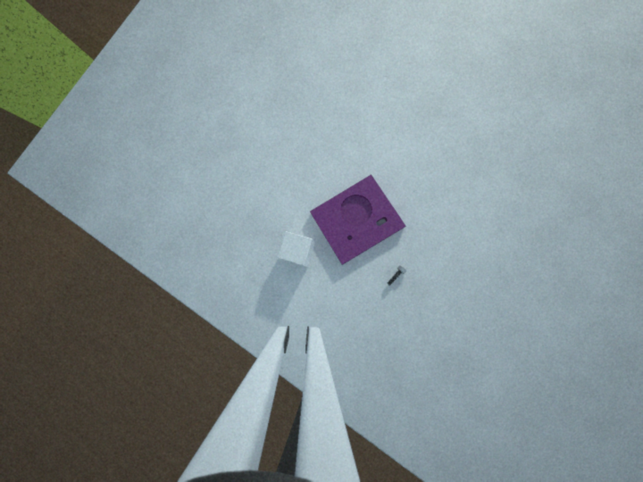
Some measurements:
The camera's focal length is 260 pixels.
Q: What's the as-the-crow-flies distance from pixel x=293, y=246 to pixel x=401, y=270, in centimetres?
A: 13.5 centimetres
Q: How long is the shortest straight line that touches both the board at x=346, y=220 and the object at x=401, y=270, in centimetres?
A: 3.7 centimetres
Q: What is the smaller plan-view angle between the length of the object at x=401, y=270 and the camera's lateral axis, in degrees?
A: 47 deg
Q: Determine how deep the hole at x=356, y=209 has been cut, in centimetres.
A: 0.5 centimetres
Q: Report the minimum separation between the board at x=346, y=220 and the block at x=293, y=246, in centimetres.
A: 1.5 centimetres
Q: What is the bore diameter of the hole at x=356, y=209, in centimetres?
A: 4.0 centimetres
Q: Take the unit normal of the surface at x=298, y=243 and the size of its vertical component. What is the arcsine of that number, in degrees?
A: 90 deg
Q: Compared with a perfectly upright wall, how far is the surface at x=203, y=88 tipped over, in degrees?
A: 90 deg
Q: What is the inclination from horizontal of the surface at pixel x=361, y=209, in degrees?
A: 0 deg
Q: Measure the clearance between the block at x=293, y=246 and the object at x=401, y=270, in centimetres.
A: 10.1 centimetres
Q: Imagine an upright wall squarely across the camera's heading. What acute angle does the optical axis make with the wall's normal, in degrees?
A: 80 deg
